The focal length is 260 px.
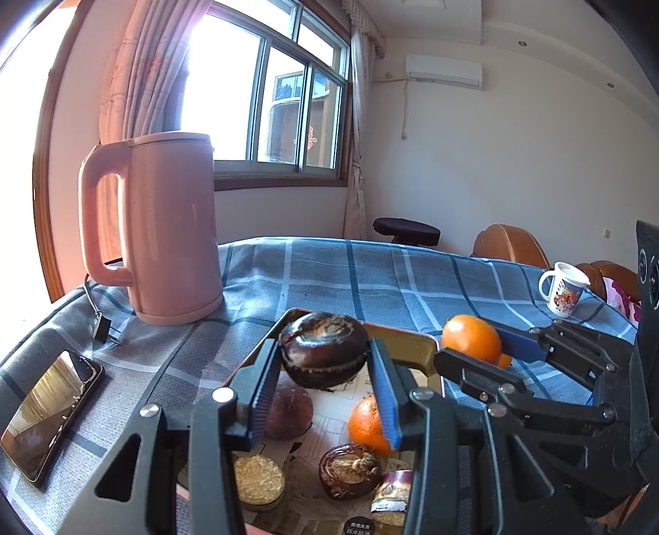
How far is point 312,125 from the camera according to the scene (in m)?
1.872

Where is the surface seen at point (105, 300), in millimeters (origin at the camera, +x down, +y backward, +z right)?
(41, -248, -305)

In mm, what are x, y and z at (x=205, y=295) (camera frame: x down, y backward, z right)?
(35, -297, -157)

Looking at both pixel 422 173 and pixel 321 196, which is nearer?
pixel 321 196

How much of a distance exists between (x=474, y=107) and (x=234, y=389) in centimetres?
280.0

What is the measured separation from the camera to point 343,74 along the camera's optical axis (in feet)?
6.357

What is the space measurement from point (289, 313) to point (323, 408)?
97mm

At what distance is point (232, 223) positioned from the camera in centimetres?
125.8

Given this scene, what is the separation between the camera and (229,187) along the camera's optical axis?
1166 millimetres

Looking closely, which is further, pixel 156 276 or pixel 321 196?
pixel 321 196

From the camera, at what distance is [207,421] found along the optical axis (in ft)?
0.192

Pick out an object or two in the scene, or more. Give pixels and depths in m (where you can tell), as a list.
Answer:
- white printed mug [563,294]
- dull reddish-brown fruit [289,413]: 0.138 m
- window [281,91]
- pale stem scar [350,471]: 0.112 m
- open box [418,348]: 0.229 m
- phone [49,417]

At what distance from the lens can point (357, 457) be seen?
12.1 cm

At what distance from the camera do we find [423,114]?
2101 mm

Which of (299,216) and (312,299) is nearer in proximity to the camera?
(312,299)

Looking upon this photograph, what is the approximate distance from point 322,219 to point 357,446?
2.055 m

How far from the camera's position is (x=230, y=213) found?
1.226 metres

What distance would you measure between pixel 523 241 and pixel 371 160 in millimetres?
1744
